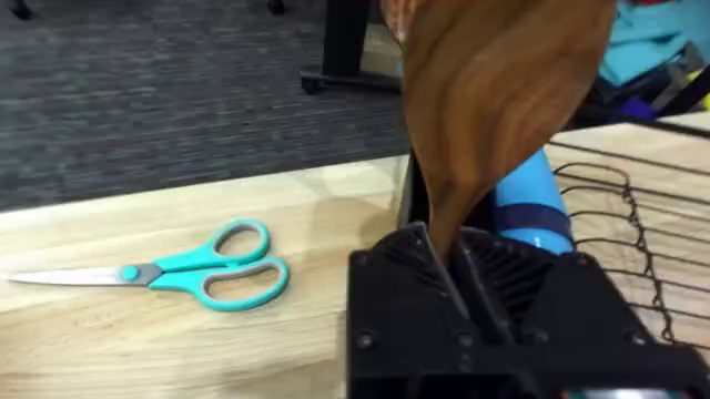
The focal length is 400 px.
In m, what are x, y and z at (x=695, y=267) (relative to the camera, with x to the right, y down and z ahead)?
(0.335, 0.063, 0.395)

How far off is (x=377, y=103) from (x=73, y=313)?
5.096 ft

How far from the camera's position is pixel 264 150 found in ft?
5.029

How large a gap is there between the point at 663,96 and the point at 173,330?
1.953 m

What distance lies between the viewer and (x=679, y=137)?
50.0 cm

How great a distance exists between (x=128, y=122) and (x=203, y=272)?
1430 mm

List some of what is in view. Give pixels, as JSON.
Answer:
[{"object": "brown wooden spoon", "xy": [499, 101]}]

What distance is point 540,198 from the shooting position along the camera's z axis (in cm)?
30.4

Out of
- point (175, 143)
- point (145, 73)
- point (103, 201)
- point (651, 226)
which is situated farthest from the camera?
point (145, 73)

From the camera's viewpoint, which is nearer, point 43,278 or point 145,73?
point 43,278

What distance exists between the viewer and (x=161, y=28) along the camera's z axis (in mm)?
1797

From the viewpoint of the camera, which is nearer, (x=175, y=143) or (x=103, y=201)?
(x=103, y=201)

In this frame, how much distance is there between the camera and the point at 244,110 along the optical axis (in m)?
1.619

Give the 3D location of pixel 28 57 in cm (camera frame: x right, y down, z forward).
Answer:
(-128.2, -58.1, 160.0)

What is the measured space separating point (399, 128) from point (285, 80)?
53.0 centimetres

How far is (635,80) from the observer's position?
1.678m

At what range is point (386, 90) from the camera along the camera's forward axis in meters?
1.737

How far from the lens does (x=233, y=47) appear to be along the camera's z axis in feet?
5.872
